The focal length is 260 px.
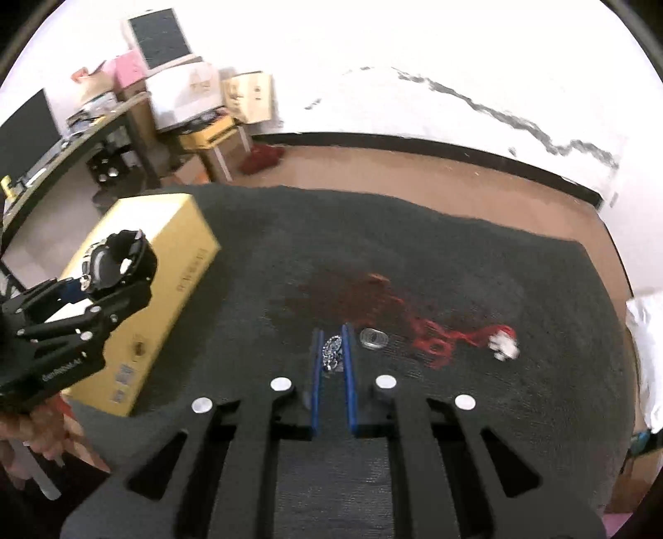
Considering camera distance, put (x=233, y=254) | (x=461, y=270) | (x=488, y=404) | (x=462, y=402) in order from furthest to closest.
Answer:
(x=233, y=254) → (x=461, y=270) → (x=488, y=404) → (x=462, y=402)

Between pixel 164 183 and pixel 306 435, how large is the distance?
1.40 meters

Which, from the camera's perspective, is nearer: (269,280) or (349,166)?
(269,280)

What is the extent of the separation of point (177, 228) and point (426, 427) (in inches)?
13.73

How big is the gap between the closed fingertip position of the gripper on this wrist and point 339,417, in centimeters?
14.3

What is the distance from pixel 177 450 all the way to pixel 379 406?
2.54 inches

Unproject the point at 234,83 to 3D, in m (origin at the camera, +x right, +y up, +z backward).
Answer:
(-0.619, 1.181, -1.183)

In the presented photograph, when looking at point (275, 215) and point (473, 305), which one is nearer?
point (473, 305)

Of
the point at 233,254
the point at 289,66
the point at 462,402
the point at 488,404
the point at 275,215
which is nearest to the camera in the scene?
the point at 462,402

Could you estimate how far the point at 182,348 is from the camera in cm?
28.5

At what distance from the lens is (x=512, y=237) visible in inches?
13.10

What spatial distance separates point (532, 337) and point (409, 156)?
1.39 metres

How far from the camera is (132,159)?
3.089 ft

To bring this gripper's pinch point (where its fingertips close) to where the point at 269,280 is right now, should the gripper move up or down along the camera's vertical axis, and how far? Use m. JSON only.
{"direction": "up", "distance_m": 0.025}

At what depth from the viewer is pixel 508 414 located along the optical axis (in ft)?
0.62

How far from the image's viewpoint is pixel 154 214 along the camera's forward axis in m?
0.37

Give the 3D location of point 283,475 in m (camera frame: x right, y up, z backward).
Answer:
(-0.049, -0.201, -0.188)

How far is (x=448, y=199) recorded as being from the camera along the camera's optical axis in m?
1.10

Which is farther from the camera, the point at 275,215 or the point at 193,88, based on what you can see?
the point at 193,88

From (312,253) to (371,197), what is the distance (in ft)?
0.51

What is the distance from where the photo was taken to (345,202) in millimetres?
420

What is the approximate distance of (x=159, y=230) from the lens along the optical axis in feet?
0.88

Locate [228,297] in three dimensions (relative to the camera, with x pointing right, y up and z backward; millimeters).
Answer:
(-144, -35, -328)

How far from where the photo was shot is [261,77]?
1.18 m

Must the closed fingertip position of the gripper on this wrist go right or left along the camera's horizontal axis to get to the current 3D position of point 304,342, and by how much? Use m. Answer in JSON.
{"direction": "left", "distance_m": 0.033}

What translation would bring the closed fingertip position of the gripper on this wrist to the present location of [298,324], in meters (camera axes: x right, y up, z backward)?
(-0.042, -0.025, -0.164)

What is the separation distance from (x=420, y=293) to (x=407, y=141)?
1.35m
